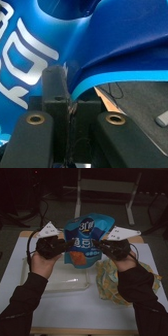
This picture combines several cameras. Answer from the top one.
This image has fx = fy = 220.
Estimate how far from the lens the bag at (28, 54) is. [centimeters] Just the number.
11.0
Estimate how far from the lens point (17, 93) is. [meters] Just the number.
0.122
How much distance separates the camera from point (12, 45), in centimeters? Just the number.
11.2
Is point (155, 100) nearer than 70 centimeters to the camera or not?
No.
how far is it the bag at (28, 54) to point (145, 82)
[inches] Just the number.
69.9
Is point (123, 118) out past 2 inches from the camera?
Yes.
